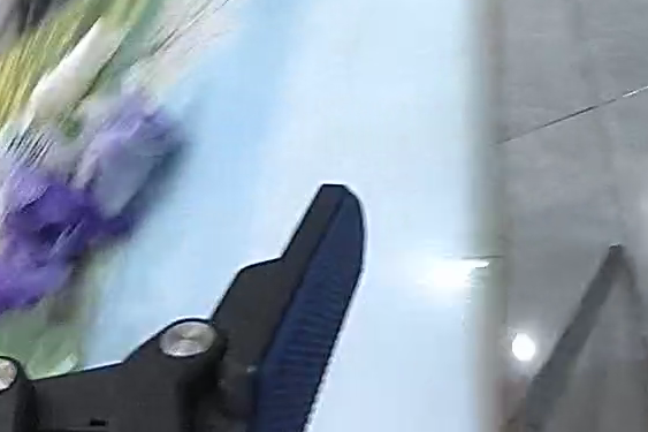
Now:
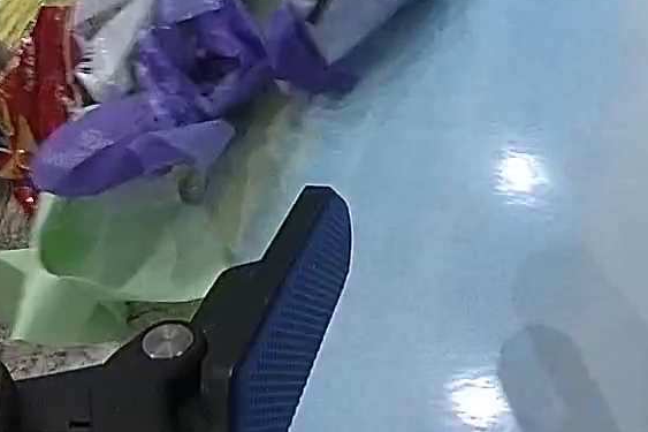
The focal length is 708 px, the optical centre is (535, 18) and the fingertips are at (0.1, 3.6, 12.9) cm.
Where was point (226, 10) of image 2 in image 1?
[54, 192]
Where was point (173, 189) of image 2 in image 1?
[43, 314]
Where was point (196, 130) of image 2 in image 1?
[45, 272]
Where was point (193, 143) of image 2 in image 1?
[45, 281]
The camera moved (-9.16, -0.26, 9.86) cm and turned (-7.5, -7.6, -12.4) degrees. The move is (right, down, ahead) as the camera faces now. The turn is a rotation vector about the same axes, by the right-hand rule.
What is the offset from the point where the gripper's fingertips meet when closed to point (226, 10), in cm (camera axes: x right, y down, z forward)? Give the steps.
Match in image 1: (54, 192)
Lens distortion: too large to triangulate
Depth by eye ≈ 21.2 cm
Right of the camera ≈ -10.0 cm
Down from the camera ≈ -0.2 cm
From the fingertips = (right, down, depth) - fingertips = (-10.0, -0.2, 21.2) - (0.1, 3.6, 12.9) = (-10.1, -3.8, 8.3) cm
Between the fingers? no
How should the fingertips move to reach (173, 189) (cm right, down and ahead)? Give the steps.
Match in image 1: (43, 314)
Lens distortion: too large to triangulate
Depth by eye ≈ 19.4 cm
Right of the camera ≈ -11.2 cm
Down from the camera ≈ 5.3 cm
From the fingertips = (right, down, depth) - fingertips = (-11.2, 5.3, 19.4) - (0.1, 3.6, 12.9) = (-11.3, 1.7, 6.5) cm
Between the fingers? no
